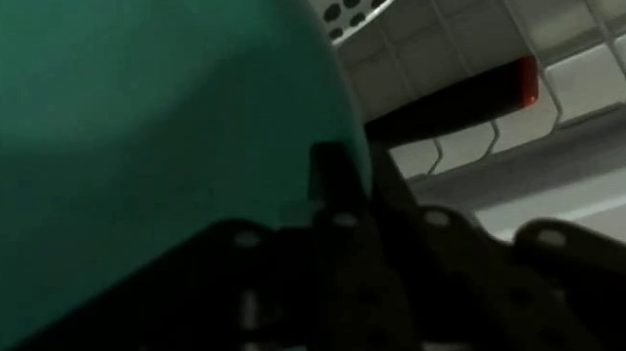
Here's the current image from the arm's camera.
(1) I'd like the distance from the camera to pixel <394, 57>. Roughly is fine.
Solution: It's 42cm away.
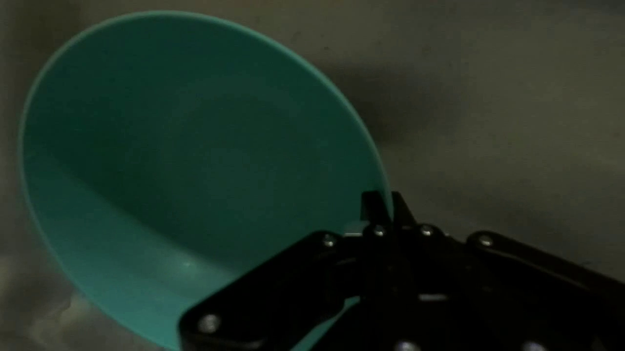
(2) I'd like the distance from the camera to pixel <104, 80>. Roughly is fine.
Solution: It's 17cm away.
